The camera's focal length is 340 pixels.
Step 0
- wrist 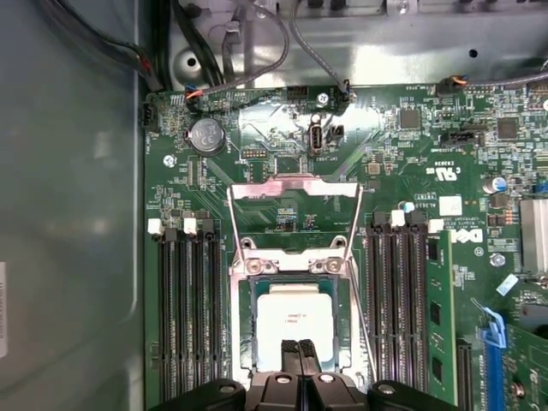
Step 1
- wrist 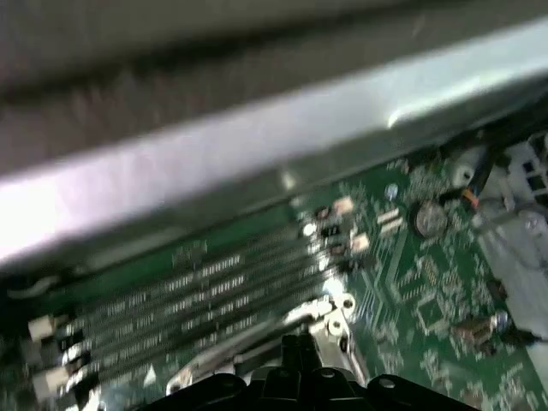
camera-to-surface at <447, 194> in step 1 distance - 20.5 centimeters
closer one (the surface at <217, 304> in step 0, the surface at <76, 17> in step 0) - the surface at <76, 17> in step 0
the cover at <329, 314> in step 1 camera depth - 17.4 centimeters
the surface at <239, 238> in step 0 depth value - 18.8 centimeters
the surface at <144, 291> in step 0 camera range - 20.4 centimeters
